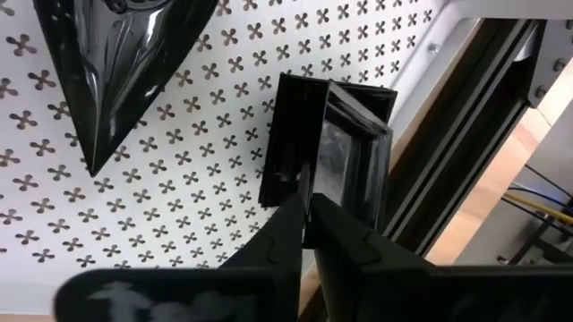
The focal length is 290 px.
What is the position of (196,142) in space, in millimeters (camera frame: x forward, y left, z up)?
(130, 39, 8)

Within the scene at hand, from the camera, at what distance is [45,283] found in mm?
126

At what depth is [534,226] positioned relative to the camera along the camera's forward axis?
283.3 cm

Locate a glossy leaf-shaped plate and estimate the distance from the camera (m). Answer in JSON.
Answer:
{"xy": [121, 62], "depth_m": 0.090}

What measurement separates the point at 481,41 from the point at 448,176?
99 millimetres

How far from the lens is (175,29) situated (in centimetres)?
9.4

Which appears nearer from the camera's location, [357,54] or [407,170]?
[357,54]

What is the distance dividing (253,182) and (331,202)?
0.214 feet

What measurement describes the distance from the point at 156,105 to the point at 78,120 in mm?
33

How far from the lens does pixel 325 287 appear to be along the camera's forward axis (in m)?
0.09

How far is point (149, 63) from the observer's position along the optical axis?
0.09 meters

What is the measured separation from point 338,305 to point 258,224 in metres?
0.10

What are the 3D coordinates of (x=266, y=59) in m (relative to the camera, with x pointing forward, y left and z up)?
(0.129, 0.008, 0.044)

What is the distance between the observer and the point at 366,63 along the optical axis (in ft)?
0.51

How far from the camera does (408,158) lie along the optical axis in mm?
200

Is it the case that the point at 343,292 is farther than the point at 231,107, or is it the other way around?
the point at 231,107

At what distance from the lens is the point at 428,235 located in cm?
23.1

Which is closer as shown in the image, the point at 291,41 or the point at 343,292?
the point at 343,292
